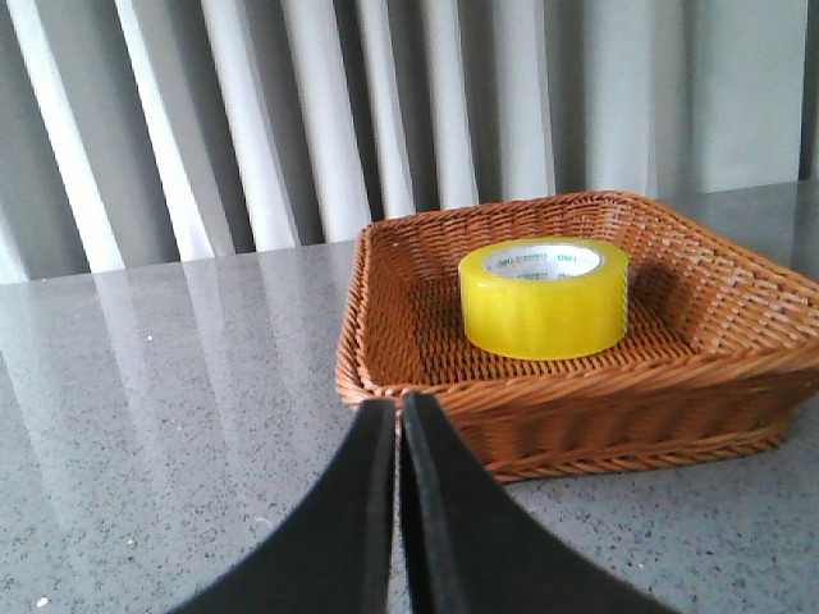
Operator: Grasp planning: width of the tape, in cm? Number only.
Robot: 10.7
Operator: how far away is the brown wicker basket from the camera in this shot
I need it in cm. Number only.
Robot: 26.2
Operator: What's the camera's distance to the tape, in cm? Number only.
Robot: 38.2
